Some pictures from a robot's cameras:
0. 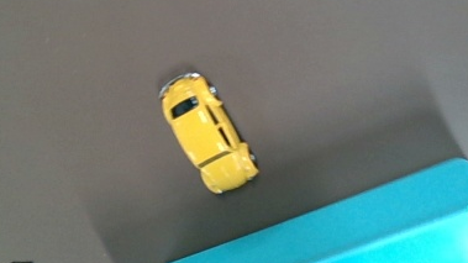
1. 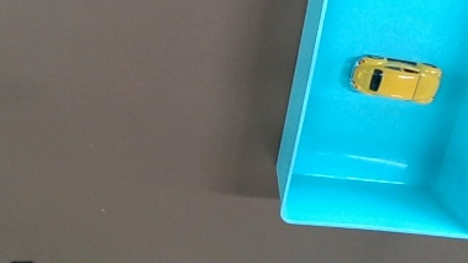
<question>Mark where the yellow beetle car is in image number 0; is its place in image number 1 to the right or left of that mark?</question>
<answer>right</answer>
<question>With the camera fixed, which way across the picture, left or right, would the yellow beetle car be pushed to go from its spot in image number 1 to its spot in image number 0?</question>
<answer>left</answer>
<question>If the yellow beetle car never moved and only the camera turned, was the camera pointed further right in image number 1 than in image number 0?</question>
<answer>no</answer>
